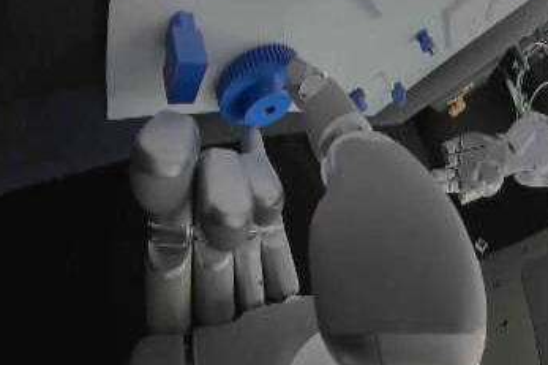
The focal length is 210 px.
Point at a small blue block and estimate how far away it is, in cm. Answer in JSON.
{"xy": [183, 56], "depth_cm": 6.5}
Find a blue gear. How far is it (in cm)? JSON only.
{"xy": [255, 87], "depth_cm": 12.0}
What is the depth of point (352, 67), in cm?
18.4
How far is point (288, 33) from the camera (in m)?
0.114
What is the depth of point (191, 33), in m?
0.070
